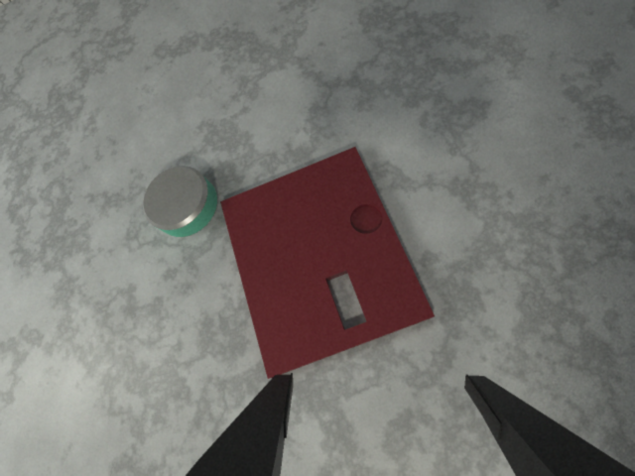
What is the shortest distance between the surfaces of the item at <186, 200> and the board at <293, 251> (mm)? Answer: 9 millimetres.
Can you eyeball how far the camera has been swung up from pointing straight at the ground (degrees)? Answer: 21°.
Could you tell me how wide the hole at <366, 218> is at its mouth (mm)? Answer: 35 millimetres.
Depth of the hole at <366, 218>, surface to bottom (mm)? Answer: 7 millimetres.
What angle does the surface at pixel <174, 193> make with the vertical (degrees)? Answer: 90°.
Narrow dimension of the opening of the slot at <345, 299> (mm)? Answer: 24 millimetres.
